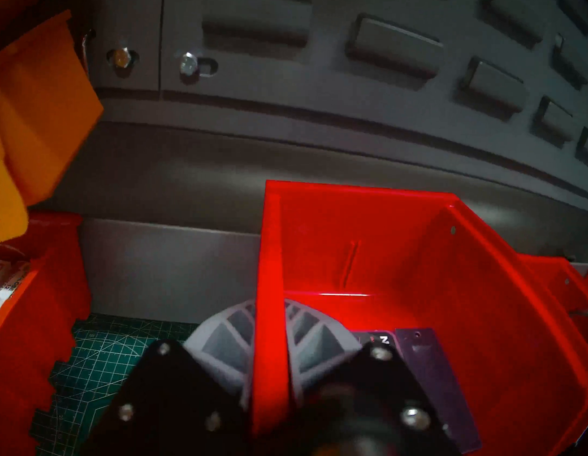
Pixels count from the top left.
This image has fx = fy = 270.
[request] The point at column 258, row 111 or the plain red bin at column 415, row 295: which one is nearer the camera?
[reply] point at column 258, row 111
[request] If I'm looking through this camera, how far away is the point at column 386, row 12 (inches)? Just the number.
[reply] 4.5
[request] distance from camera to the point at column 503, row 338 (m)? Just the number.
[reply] 0.104
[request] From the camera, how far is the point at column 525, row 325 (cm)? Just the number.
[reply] 9.4
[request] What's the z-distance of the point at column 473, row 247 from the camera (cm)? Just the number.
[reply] 13.1
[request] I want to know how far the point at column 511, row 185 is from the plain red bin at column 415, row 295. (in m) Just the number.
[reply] 0.117
